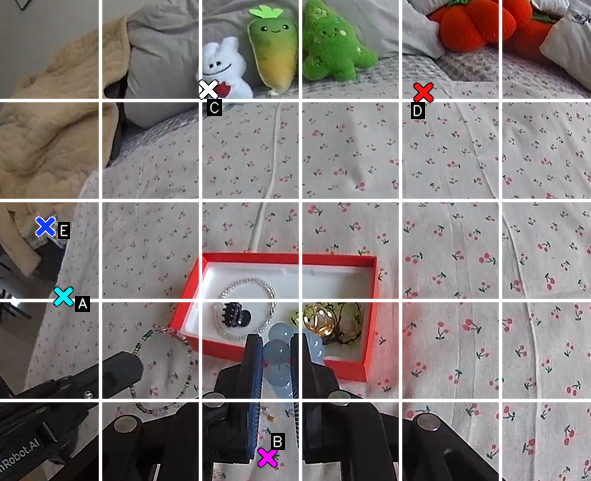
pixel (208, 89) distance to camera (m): 0.620
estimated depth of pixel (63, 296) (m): 0.495
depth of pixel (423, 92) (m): 0.406
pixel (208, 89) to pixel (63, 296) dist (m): 0.597
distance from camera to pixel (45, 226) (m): 0.753
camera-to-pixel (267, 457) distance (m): 0.197
